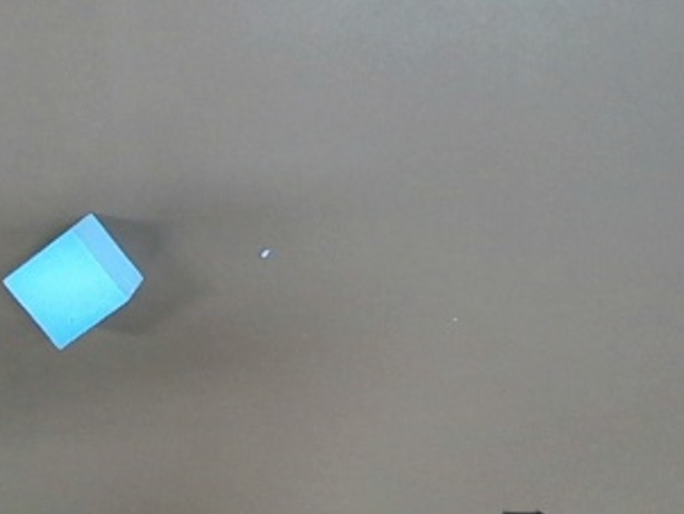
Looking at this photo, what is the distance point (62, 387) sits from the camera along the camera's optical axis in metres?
0.65

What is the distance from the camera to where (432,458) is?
67.5 centimetres

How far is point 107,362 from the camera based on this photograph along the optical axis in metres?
0.65

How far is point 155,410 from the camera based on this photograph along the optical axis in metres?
0.66

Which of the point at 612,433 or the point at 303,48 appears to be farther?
the point at 612,433

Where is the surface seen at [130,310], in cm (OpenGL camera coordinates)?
(-15.5, -3.9, -64.0)

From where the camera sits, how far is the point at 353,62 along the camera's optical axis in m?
0.61

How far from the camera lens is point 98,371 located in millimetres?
650

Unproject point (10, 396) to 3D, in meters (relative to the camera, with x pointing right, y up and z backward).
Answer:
(-0.249, -0.104, -0.652)

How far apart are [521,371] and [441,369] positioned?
59 millimetres

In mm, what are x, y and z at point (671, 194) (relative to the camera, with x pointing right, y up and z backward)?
(234, 45, -636)

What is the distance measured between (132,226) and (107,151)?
0.06m

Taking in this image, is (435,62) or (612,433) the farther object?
(612,433)

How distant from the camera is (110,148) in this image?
2.011ft

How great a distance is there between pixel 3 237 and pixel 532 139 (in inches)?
15.16

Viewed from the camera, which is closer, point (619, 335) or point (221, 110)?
point (221, 110)

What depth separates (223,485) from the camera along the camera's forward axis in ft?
2.21

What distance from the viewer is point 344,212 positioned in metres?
0.63

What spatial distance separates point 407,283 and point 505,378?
0.10 metres

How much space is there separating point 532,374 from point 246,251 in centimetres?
23.0

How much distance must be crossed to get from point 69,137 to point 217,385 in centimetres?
21.0
